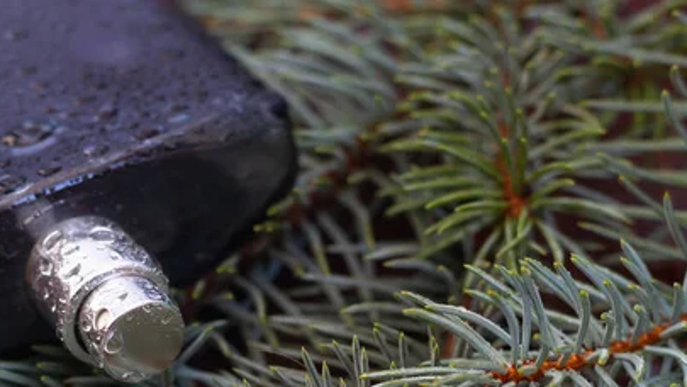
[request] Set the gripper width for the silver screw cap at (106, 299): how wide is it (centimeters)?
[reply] 1.6 cm.
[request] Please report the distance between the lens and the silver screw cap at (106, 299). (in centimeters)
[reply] 21.5 cm.
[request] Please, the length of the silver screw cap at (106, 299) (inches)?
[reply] 0.9 in.
